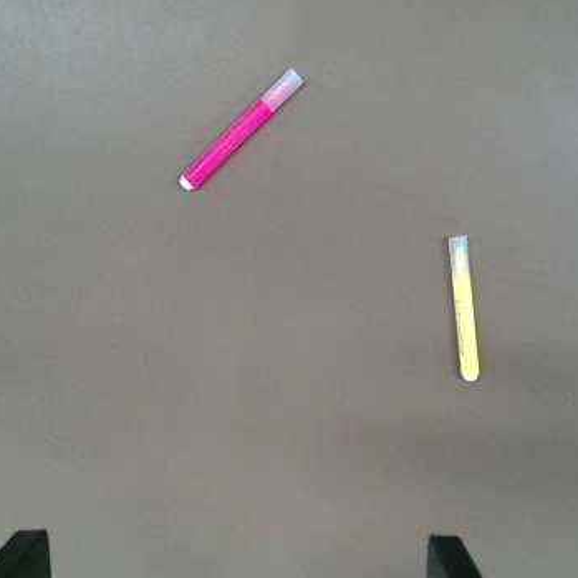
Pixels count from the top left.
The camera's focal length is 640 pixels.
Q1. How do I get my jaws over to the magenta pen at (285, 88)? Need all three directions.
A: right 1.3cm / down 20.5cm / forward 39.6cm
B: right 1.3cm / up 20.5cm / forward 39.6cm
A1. B

